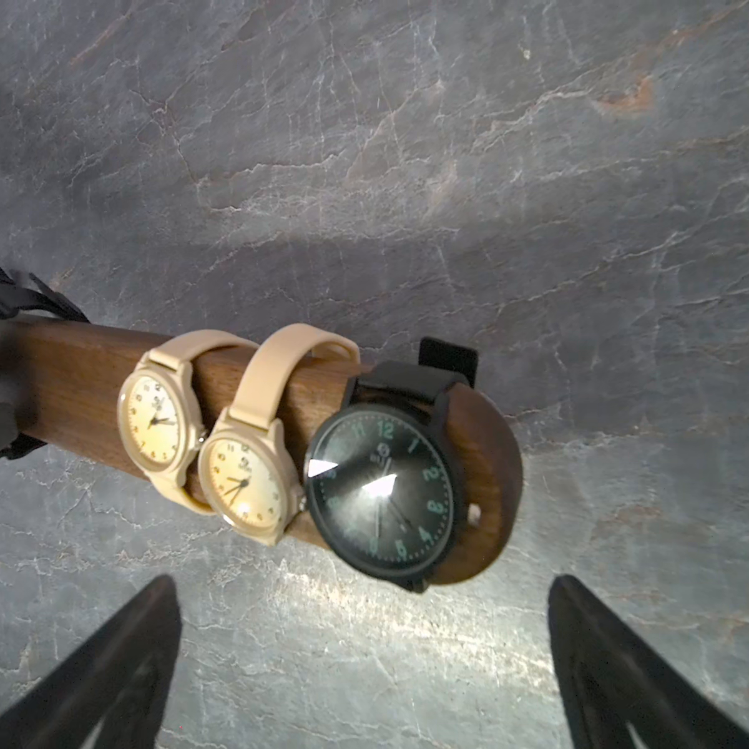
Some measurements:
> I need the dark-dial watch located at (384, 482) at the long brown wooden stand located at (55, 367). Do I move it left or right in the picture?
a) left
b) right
a) left
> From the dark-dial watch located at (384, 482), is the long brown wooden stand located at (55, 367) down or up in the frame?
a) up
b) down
a) up
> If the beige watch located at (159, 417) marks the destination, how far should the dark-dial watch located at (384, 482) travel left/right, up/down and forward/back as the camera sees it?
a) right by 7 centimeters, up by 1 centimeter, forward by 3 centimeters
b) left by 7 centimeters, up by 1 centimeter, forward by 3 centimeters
b) left by 7 centimeters, up by 1 centimeter, forward by 3 centimeters
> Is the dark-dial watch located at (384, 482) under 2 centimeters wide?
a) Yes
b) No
b) No
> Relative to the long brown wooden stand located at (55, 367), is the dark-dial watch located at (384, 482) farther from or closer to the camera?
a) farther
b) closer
b) closer
